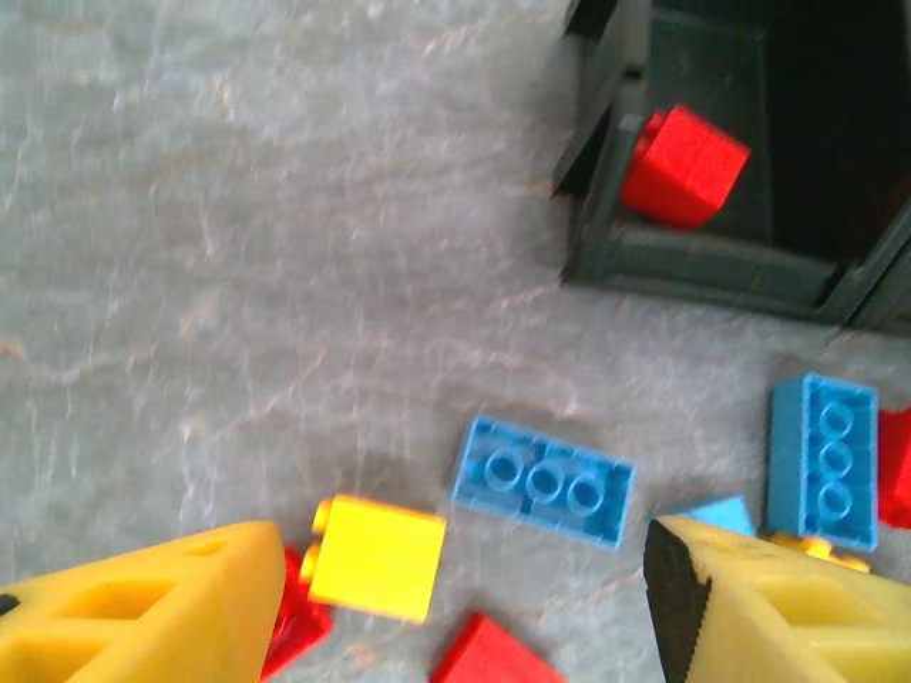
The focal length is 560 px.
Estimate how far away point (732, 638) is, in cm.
6.4
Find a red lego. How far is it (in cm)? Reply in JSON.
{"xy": [688, 164], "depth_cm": 23.1}
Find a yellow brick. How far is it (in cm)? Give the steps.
Position in the image: (375, 562)
Endpoints: (315, 545), (436, 570)
Size in pixels = √((436 − 315)² + (570 − 545)²) = 124 px
Actual size ≈ 4.0 cm
Depth = focal length × actual size ÷ size in pixels = 560 × 4.0 ÷ 124 = 18.1 cm
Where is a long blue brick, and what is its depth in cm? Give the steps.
Position in the image: (517, 473)
Endpoints: (533, 523), (557, 439)
Size in pixels = √((557 − 533)² + (523 − 439)²) = 87 px
Actual size ≈ 3.1 cm
Depth = focal length × actual size ÷ size in pixels = 560 × 3.1 ÷ 87 = 20.0 cm
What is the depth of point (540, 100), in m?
0.270
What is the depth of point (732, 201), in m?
0.267
